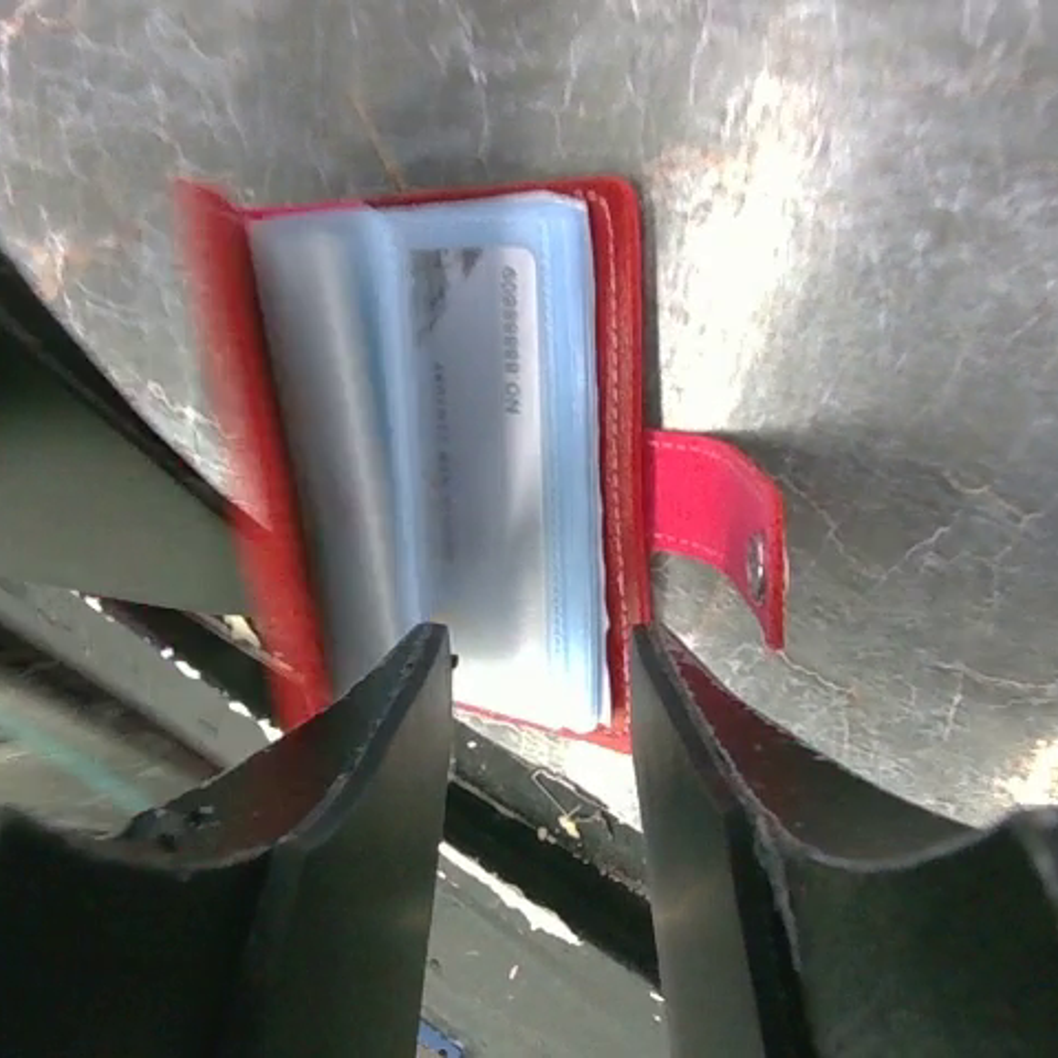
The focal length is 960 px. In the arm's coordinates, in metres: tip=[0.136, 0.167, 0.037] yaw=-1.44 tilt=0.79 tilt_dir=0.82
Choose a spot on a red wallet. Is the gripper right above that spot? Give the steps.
Red wallet: pixel (693, 501)
Spot straight below the gripper: (631, 585)
Error right in the image ≈ 0.010 m
Error up in the image ≈ 0.017 m
Image right, in the arm's axes = (cos(yaw), sin(yaw)) = (cos(-1.44), sin(-1.44)) = (0.130, -0.991)
Image up, in the arm's axes = (-sin(yaw), cos(yaw)) = (0.991, 0.130)
Move = error right × image right + error up × image up = 0.010 × (0.130, -0.991) + 0.017 × (0.991, 0.130) = (0.018, -0.008) m
Goal = tip + move = (0.136, 0.167) + (0.018, -0.008) = (0.154, 0.159) m
Distance to move = √(0.018² + (-0.008)²) = 0.01970 m
Lined up (within 0.02 m)? 0.01970 < 0.02, so yes
